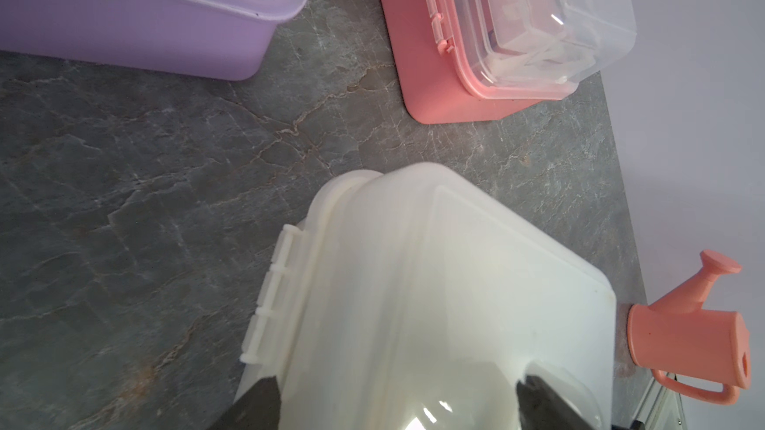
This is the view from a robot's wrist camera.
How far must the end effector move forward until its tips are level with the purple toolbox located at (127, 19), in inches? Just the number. 3.0
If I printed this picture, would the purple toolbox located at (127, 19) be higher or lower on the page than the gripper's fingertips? Higher.
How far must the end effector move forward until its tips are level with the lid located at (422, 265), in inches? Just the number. 0.4
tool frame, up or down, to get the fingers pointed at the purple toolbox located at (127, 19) up
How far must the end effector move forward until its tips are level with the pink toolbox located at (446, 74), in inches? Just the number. 6.4
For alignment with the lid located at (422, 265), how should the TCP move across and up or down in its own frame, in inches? 0.3 right; 1.6 up
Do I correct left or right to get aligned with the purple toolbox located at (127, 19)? left
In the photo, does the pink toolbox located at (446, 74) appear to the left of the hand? No.
